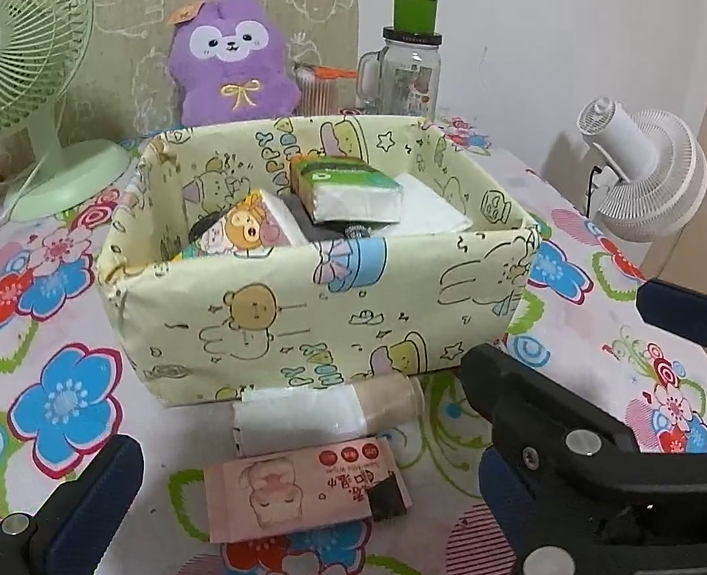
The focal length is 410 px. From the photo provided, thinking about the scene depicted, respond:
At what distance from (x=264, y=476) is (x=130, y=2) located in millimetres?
558

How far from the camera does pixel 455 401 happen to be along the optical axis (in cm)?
22.0

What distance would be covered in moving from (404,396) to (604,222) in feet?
2.344

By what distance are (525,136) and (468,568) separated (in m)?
0.775

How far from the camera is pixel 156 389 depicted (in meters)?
0.183

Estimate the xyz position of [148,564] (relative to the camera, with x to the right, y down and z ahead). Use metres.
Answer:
(-0.091, 0.126, 0.136)

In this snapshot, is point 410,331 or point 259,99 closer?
point 410,331

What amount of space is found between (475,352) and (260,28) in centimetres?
46.6

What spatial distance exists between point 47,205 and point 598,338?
532 millimetres

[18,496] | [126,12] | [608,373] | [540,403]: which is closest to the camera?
[540,403]

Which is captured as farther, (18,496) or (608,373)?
(608,373)

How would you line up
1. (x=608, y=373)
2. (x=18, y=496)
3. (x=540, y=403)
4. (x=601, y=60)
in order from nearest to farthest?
(x=540, y=403) < (x=18, y=496) < (x=608, y=373) < (x=601, y=60)

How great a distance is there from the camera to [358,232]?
0.234 m

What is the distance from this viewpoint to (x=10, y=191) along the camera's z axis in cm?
35.0

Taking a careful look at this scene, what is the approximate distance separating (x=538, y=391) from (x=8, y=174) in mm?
687

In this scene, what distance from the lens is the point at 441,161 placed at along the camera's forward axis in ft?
0.832

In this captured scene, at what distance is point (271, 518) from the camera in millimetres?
154

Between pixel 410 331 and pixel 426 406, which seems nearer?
pixel 410 331

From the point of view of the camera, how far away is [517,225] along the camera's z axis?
0.186 metres

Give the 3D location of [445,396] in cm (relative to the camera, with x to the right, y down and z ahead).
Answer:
(5.4, 6.1, 22.2)

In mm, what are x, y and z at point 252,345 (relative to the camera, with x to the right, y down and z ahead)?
(-43, 25, 168)

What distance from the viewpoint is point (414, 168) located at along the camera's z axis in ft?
0.960

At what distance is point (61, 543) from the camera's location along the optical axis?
0.173 feet
